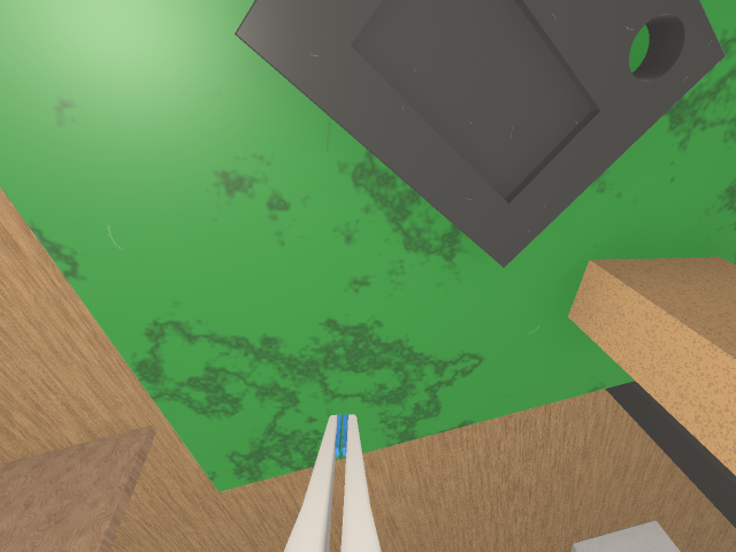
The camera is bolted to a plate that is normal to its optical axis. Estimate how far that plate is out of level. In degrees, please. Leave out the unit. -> 31
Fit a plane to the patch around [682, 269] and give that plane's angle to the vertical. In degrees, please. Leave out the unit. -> 0
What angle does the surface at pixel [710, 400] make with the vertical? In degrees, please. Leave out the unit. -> 0
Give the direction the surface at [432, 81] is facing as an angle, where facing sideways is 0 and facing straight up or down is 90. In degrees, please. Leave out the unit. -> 90
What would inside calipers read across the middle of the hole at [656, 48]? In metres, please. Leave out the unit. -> 0.023
